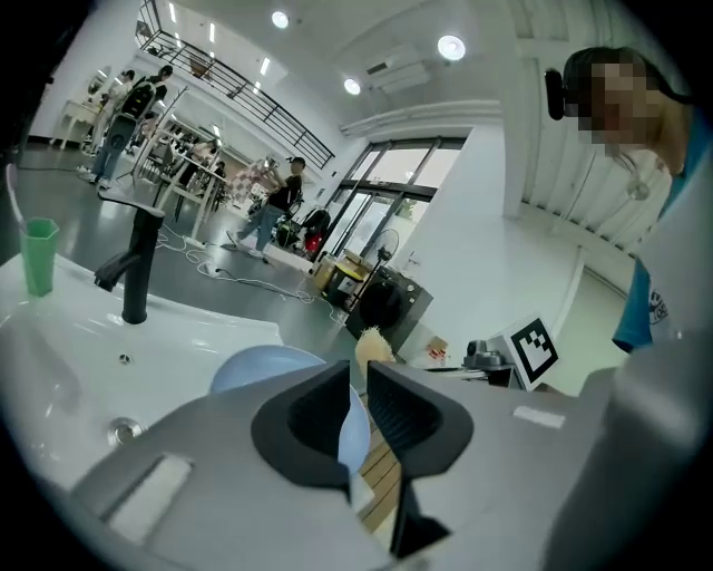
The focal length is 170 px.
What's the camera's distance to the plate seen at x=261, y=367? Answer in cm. Estimated at 23.9 centimeters.
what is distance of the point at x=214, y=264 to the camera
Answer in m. 1.274 meters from the camera.
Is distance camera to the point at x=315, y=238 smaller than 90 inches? No.
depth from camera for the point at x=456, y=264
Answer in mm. 2062 millimeters or so.
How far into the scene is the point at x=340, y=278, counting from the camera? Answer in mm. Maybe 2296 millimeters.
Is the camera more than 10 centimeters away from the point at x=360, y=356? Yes.
